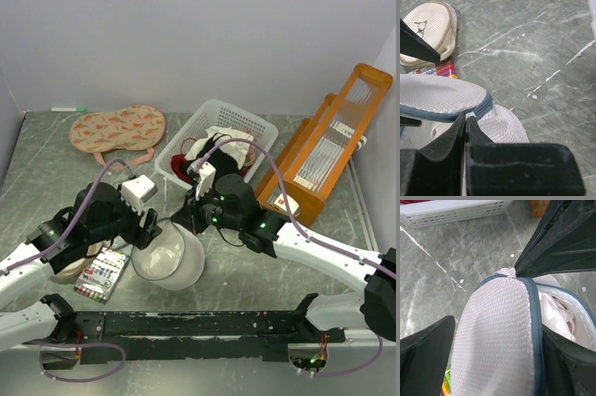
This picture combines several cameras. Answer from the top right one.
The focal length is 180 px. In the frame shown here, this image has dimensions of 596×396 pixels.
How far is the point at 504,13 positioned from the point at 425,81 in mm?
274

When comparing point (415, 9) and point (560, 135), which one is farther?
point (415, 9)

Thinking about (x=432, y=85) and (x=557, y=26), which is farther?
(x=557, y=26)

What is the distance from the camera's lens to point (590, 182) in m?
0.270

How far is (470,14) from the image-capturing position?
1.333ft

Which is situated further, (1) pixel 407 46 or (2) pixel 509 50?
(2) pixel 509 50

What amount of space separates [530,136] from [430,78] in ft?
0.628

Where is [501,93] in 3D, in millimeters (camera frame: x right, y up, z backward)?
(6, 8, -337)

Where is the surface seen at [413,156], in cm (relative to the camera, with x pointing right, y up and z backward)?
(-1.6, -1.1, -3.1)

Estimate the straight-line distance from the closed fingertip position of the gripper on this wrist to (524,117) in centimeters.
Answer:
18.3

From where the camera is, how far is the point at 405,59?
0.370 m

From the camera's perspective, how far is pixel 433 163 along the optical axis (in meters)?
0.041

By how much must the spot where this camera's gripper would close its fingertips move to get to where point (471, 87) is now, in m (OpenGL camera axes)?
(-0.003, 0.029, -0.043)

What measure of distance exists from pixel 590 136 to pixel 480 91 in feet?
0.642

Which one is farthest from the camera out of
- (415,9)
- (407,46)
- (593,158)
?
(415,9)

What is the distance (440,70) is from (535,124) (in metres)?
0.222

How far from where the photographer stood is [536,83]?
32.6cm

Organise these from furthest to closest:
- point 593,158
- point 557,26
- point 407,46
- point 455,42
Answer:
point 455,42, point 557,26, point 593,158, point 407,46

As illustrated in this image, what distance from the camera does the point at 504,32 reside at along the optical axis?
14.58 inches

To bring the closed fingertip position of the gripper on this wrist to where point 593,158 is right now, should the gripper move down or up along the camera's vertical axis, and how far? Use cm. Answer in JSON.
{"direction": "down", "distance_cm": 7.0}

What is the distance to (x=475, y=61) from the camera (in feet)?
1.216

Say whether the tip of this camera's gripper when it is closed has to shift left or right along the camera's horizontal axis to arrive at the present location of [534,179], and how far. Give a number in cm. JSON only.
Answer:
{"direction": "right", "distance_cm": 3.2}

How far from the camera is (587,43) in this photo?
0.323 metres

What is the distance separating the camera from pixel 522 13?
37.2 cm

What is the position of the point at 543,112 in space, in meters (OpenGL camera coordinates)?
(0.076, -0.024, -0.311)

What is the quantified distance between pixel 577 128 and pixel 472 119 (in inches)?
8.62

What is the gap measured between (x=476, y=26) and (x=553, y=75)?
200 mm
